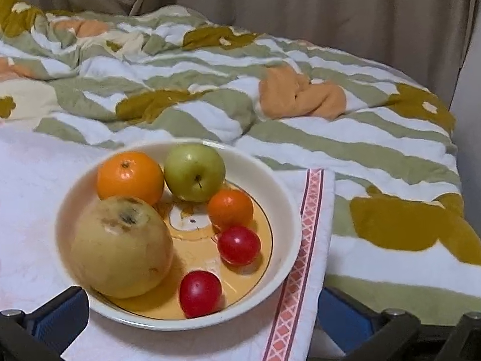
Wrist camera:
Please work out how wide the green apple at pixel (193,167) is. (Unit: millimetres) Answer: It measures about 52 millimetres.
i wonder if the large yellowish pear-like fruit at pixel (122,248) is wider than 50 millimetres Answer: yes
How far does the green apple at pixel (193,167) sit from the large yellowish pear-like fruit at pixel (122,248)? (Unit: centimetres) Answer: 10.6 centimetres or so.
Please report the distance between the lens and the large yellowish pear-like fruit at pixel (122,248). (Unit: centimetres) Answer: Around 23.4 centimetres.
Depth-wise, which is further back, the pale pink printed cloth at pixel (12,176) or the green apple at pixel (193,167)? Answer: The farther one is the pale pink printed cloth.
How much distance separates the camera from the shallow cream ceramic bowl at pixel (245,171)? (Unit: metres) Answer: 0.343 metres, roughly.
